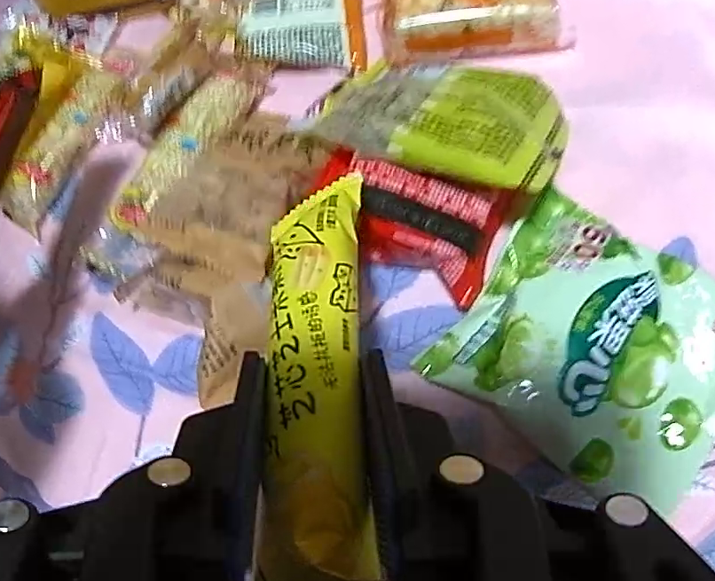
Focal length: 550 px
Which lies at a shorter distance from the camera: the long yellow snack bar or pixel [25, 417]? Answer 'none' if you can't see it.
The long yellow snack bar
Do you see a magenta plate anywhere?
Nope
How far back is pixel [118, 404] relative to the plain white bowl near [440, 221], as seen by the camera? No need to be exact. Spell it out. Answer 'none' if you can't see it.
none
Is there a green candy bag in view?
Yep
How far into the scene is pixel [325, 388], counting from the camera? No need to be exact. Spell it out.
One hundred twelve millimetres
